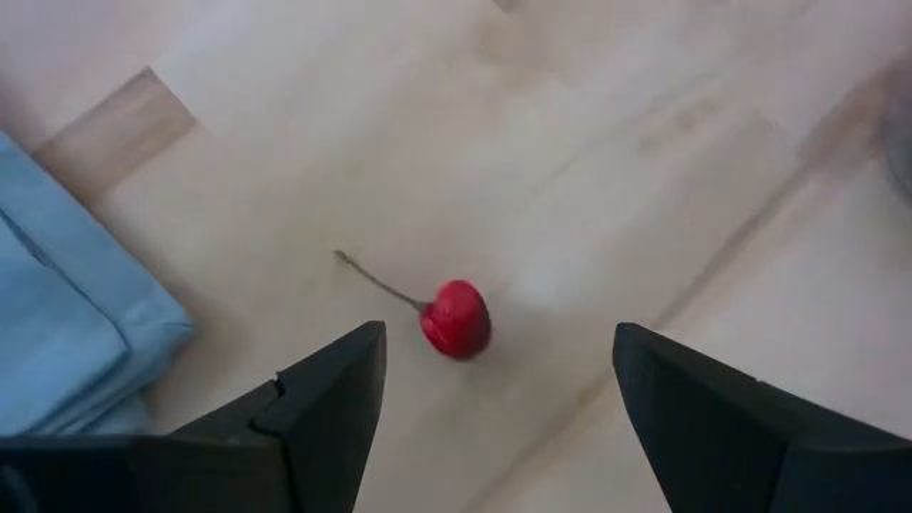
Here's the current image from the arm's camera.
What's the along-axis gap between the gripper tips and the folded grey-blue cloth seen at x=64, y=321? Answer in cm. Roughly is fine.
1 centimeter
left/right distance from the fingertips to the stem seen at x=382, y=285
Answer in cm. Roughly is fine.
3 centimeters to the left
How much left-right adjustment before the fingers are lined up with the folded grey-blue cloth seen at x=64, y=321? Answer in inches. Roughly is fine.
4 inches to the left
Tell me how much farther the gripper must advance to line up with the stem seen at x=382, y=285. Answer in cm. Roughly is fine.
3 centimeters
